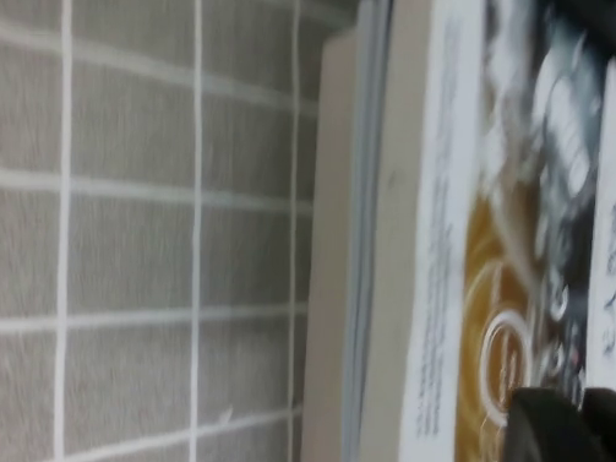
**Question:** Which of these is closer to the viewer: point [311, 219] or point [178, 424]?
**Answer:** Point [178, 424]

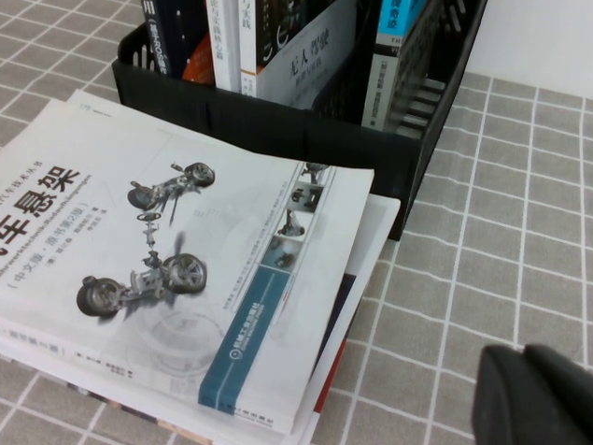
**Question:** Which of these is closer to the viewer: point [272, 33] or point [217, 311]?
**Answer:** Point [217, 311]

